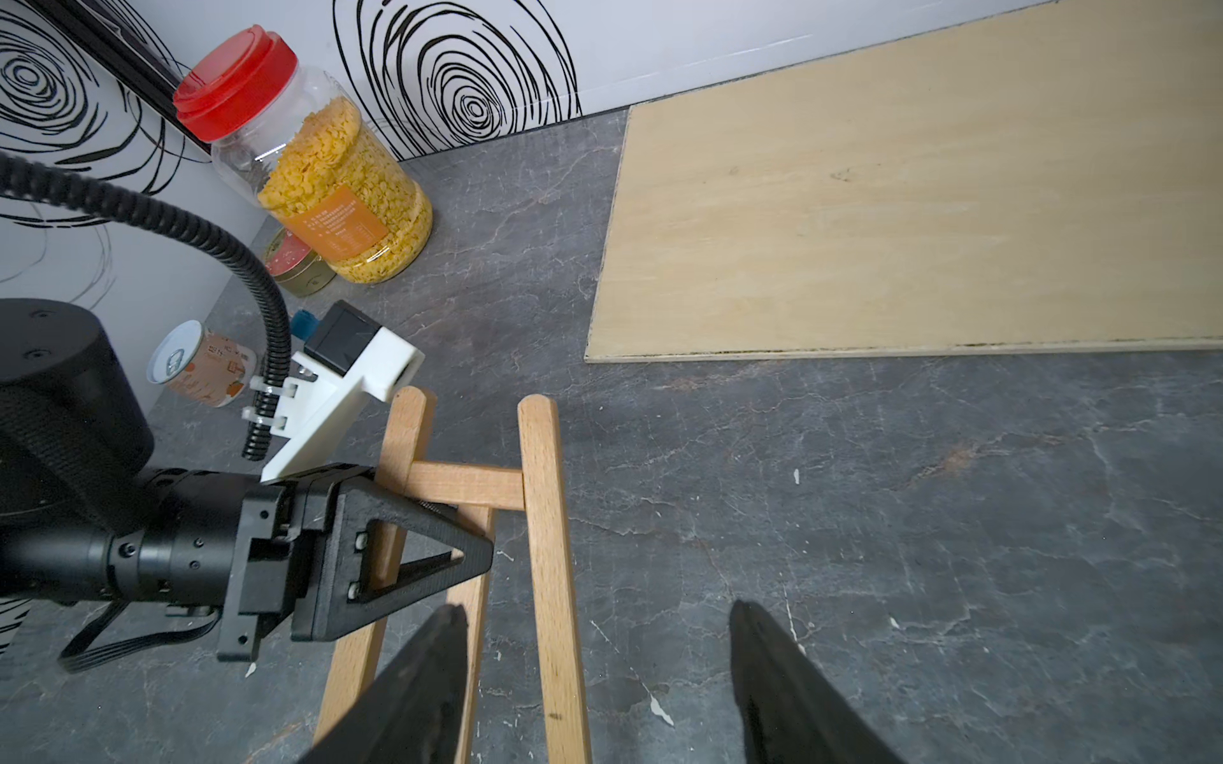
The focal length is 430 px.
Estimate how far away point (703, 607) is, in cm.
25.5
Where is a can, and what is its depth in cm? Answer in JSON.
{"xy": [201, 364], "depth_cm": 46.5}
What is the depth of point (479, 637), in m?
0.226
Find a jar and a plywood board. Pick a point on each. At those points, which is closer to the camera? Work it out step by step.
Jar: at (299, 155), depth ≈ 39.0 cm
Plywood board: at (962, 189), depth ≈ 30.3 cm
Depths: 30.3 < 39.0
Closer to the camera: plywood board
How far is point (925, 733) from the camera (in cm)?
20.3
